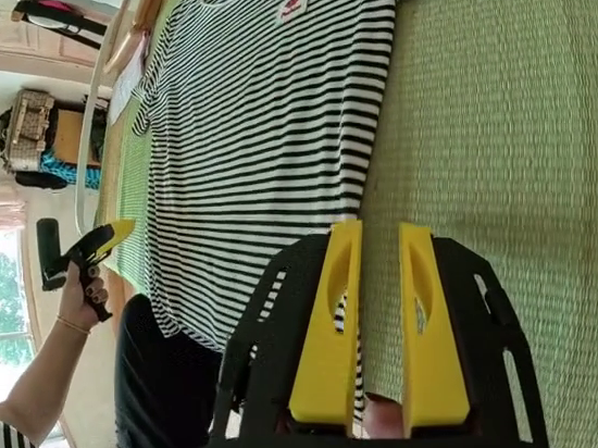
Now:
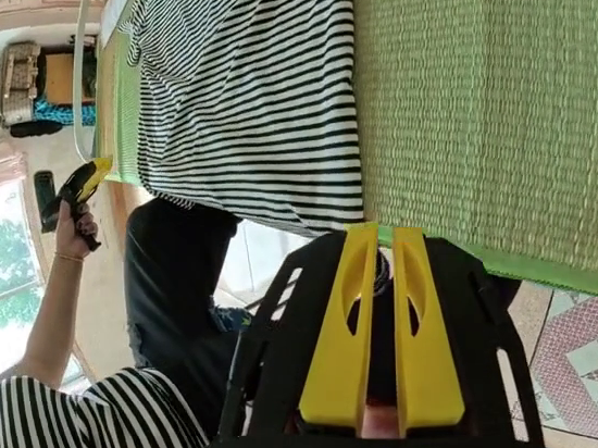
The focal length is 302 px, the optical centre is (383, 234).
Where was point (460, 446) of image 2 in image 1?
on the gripper
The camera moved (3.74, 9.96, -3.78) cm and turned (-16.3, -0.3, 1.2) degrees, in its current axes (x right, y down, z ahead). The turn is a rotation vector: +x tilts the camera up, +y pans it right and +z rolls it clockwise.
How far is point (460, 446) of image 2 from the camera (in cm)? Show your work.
Match in image 1: it moves with the camera, so can't triangulate
Depth by eye ~ 4.8 cm
